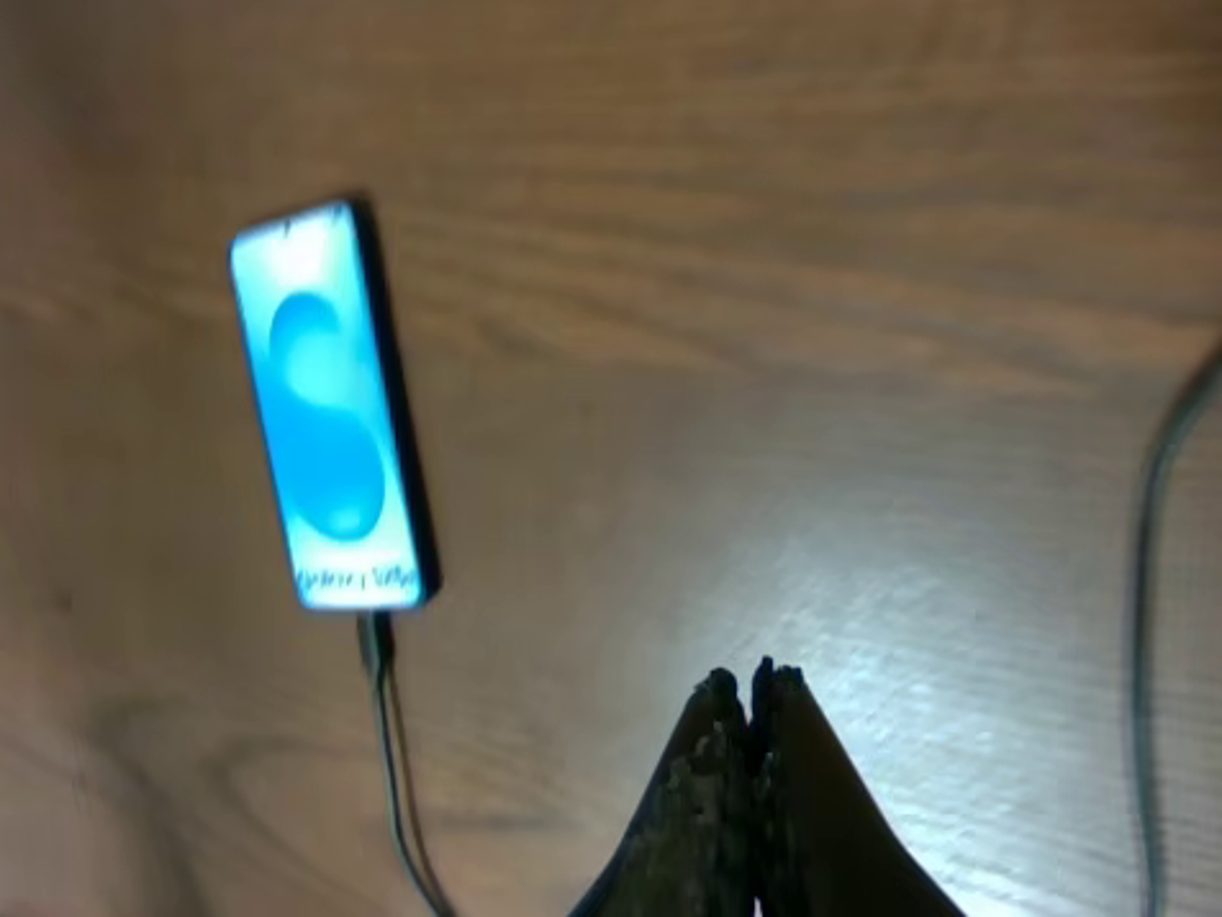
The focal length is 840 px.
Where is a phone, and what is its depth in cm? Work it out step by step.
Location: (304, 260)
Opposite edges: (296, 214), (371, 610)
Span in pixels = sqrt((371 - 296)^2 + (610 - 214)^2) = 403 px
Real span: about 15.7 cm
Distance = focal length * real span / span in pixels = 840 * 15.7 / 403 = 32.7 cm
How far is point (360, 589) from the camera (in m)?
0.335
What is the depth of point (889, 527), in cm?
25.4
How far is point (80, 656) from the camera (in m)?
0.434
